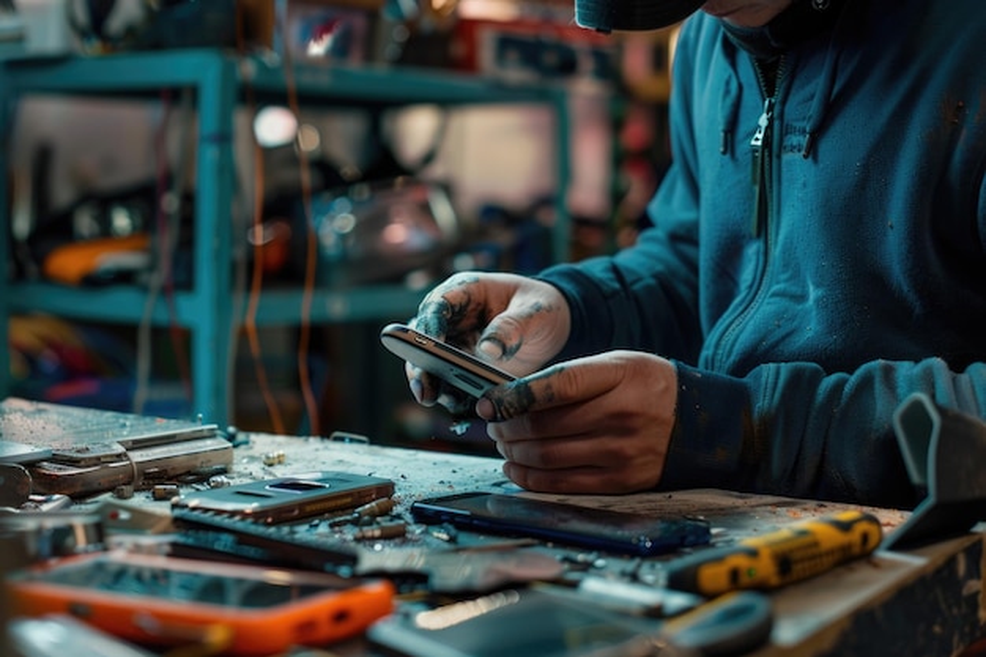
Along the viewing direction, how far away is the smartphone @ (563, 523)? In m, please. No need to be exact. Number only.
0.81
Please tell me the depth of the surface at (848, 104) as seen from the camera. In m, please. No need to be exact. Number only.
1.02
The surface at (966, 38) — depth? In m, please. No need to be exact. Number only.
0.98
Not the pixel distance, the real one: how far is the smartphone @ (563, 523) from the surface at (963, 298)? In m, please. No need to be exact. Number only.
0.33
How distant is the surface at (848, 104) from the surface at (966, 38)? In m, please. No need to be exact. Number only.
0.08
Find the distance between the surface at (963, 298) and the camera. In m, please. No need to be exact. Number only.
1.00
